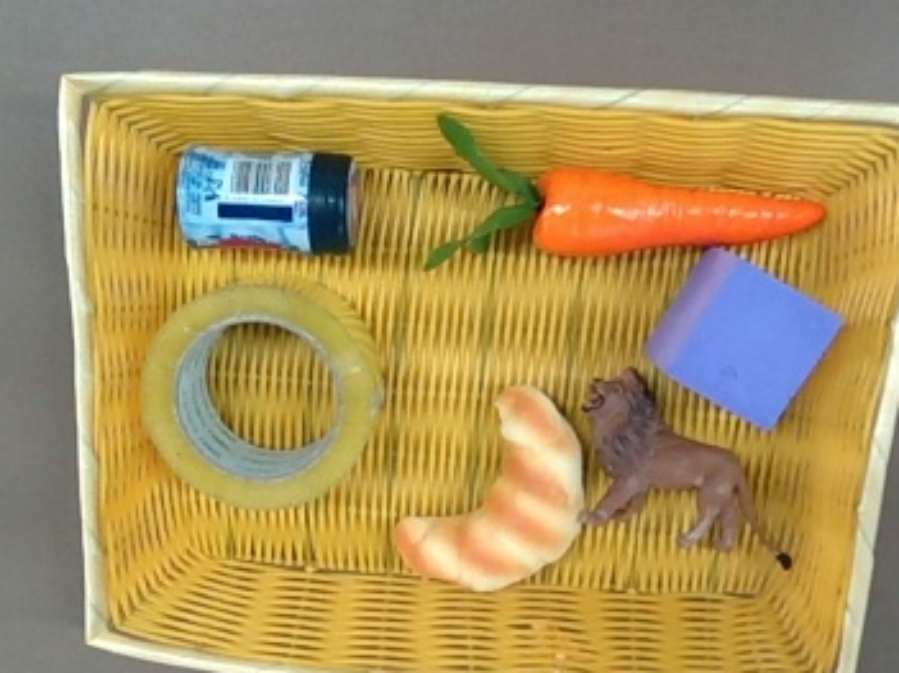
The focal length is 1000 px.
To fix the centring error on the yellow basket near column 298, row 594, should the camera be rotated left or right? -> left
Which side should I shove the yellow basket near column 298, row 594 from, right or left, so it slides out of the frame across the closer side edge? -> right
